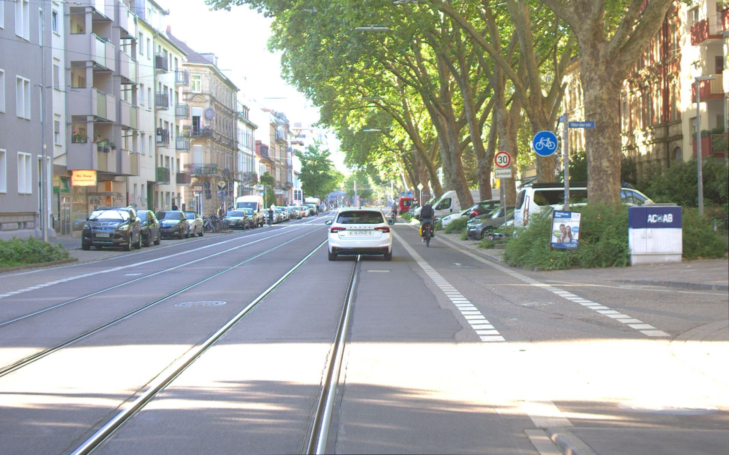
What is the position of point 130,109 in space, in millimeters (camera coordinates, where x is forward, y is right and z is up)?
(74423, -13245, 6445)

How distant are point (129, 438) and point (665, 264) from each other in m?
22.6

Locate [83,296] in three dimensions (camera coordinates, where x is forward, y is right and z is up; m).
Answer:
(21.90, -4.69, -1.24)

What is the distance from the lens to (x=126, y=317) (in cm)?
1786

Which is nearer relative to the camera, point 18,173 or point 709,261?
point 709,261

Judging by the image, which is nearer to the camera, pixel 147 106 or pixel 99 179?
pixel 99 179

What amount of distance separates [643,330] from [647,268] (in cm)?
1419

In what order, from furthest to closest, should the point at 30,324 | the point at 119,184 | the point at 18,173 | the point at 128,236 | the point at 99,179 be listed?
the point at 119,184 > the point at 99,179 > the point at 18,173 > the point at 128,236 > the point at 30,324

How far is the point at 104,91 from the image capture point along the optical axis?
66.6 metres

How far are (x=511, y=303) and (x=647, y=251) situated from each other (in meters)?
10.6

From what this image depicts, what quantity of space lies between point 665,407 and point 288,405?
2.90 m

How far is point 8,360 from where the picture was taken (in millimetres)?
12956

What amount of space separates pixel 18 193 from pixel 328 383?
46085 millimetres

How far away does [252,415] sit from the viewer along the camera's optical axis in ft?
30.7

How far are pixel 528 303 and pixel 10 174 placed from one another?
38.1 m

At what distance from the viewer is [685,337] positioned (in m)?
14.7

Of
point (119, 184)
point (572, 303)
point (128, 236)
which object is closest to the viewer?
point (572, 303)

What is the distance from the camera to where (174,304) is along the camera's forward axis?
65.9ft

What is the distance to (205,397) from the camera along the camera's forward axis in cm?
1022

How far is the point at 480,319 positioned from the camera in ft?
55.4

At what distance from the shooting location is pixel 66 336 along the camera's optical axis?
15295 millimetres

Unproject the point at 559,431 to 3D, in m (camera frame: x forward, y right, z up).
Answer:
(8.99, 1.36, -1.43)

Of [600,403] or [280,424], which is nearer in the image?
[280,424]
